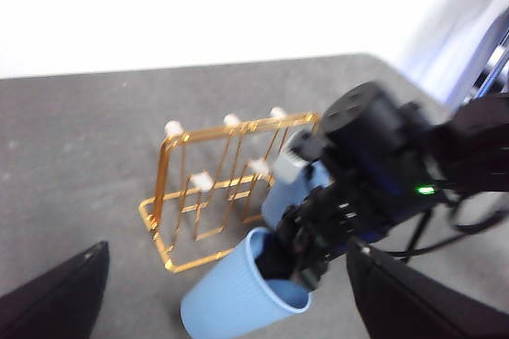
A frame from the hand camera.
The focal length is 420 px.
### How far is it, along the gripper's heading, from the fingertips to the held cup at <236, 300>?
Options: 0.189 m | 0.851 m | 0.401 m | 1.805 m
0.189 m

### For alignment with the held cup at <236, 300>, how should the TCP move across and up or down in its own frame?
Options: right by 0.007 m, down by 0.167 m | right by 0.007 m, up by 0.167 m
right by 0.007 m, down by 0.167 m

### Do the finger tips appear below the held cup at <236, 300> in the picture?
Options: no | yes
no

